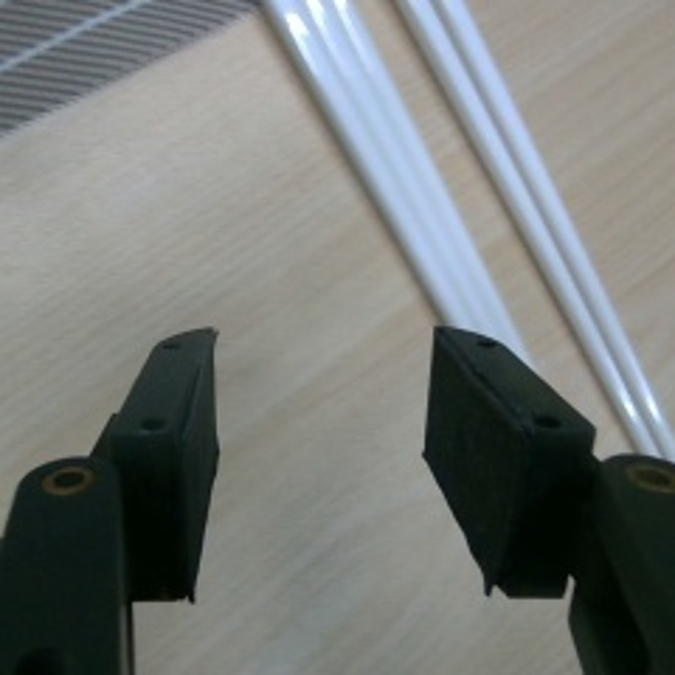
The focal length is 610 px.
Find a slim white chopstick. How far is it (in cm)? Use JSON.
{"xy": [507, 161], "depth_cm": 16.3}
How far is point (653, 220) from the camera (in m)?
0.180
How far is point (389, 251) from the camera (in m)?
0.156
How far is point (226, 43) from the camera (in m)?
0.147
